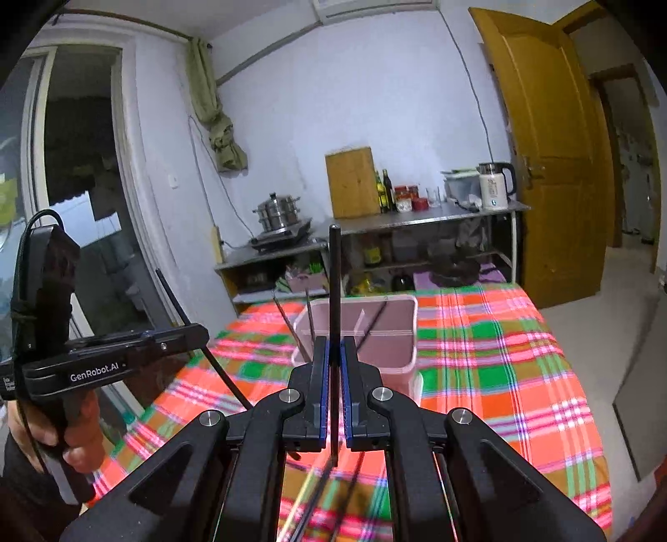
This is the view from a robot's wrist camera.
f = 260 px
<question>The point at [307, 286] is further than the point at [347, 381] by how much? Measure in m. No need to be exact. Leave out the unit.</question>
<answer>1.4</answer>
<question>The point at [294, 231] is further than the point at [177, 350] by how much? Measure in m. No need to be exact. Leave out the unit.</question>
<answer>1.2</answer>
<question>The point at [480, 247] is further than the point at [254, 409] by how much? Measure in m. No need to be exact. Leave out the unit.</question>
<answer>1.4</answer>
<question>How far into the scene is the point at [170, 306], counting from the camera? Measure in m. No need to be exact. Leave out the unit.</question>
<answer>1.3</answer>
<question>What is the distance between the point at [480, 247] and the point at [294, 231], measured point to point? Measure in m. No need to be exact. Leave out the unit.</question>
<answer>1.2</answer>
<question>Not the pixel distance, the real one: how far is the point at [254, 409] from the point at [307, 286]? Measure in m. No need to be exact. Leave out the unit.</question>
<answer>1.4</answer>
